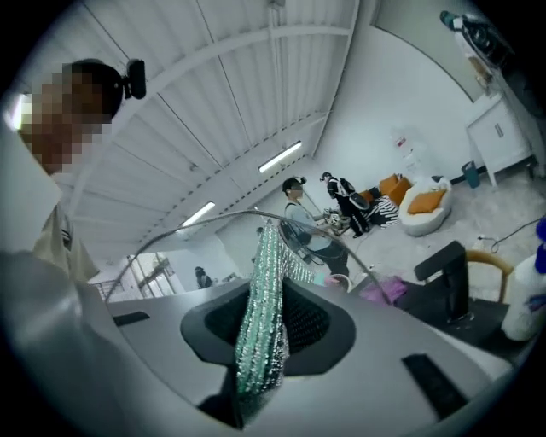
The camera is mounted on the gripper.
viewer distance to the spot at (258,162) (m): 3.1
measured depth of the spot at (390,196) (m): 1.9
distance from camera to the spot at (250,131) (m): 2.0
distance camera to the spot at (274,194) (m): 4.5
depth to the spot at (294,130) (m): 2.5
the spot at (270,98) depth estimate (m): 1.6
